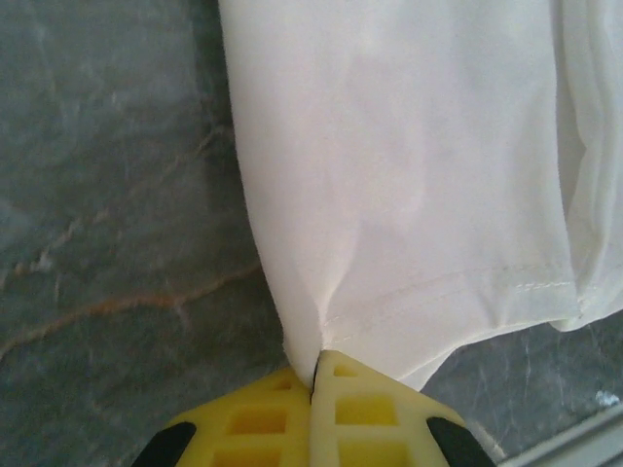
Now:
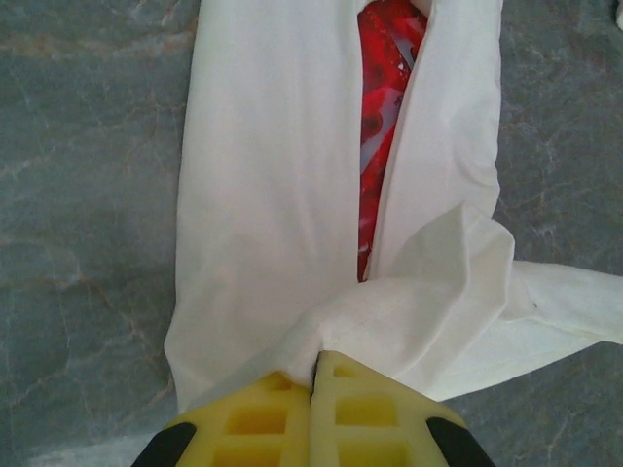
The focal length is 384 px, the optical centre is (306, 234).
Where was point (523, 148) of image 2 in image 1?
out of view
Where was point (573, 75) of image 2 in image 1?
out of view
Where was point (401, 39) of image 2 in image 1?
out of view
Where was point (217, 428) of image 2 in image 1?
on the gripper
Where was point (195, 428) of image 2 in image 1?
on the gripper
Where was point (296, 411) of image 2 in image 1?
on the gripper
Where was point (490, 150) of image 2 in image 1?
out of view
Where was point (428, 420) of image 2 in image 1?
on the gripper
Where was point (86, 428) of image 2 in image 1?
out of view
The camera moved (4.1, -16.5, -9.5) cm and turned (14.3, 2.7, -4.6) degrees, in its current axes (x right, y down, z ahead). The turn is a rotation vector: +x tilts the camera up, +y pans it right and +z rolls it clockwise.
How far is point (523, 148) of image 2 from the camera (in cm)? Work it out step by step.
In image 1: out of view, so can't triangulate
Depth ≈ 31.1 cm
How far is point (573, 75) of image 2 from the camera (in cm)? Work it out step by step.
In image 1: out of view, so can't triangulate
Depth ≈ 34.4 cm
